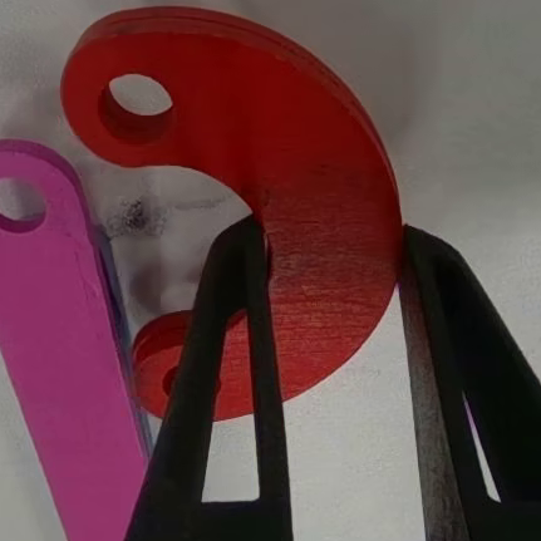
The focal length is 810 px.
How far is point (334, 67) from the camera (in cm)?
12.2
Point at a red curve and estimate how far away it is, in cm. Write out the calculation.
Location: (281, 200)
Opposite edges: (133, 10), (377, 321)
Apparent size = √((377 − 133)² + (321 − 10)²) = 395 px
True size ≈ 5.9 cm
Depth = focal length × true size ÷ apparent size = 810 × 5.9 ÷ 395 = 12.1 cm
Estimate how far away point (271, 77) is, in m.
0.11
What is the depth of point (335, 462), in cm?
17.3
